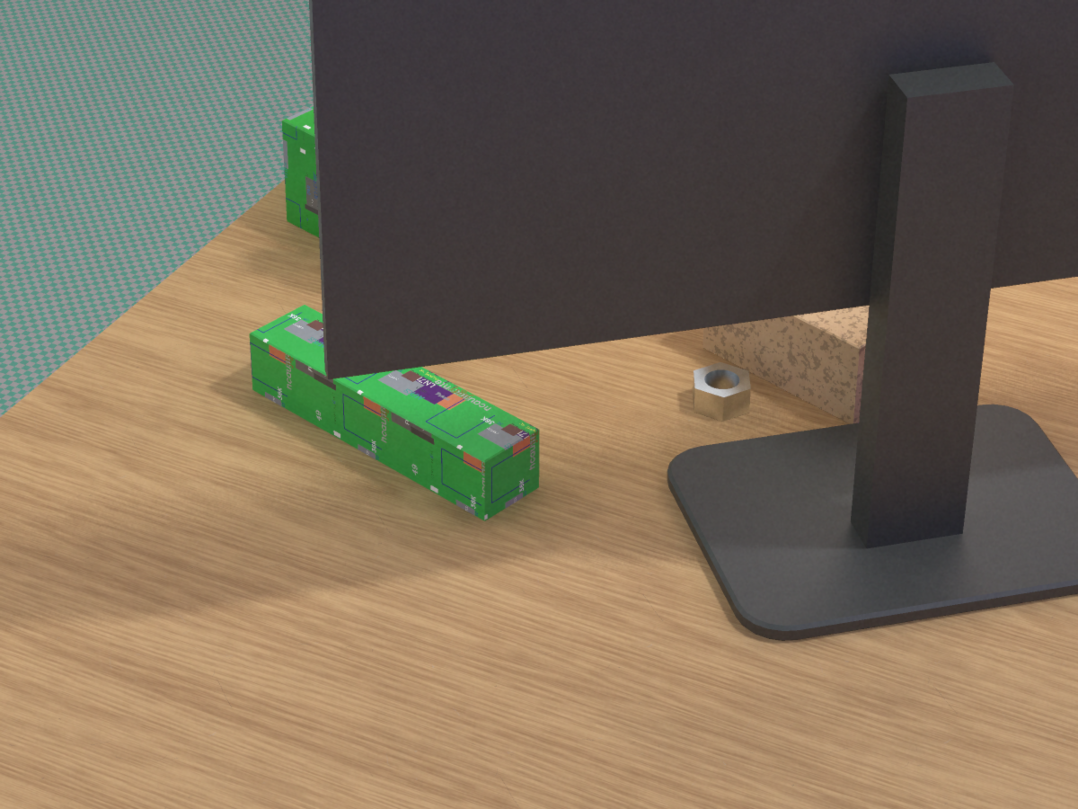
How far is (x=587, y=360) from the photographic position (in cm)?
165.4

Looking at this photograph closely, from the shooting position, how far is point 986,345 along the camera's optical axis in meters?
1.67

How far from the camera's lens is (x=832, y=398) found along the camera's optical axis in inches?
63.04

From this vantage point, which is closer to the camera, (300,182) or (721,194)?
(721,194)

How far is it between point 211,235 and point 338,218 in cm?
217.0

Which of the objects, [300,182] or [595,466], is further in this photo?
[300,182]

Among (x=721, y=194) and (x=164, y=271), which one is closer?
(x=721, y=194)

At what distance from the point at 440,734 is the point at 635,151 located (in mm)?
302

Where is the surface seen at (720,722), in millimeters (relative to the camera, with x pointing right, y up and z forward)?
(90, -158, 1382)

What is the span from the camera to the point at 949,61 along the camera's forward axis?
1361mm

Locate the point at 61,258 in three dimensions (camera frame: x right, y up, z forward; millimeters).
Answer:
(-586, 179, 3415)

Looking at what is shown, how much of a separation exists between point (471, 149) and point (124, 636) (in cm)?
32.3

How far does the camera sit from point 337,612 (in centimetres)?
145.3

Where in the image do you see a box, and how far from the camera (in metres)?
(401,418), 1.533 metres

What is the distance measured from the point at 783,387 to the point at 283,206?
375 millimetres

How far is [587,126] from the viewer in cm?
132.8

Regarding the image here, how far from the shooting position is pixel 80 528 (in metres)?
1.51

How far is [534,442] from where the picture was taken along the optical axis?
5.001 feet
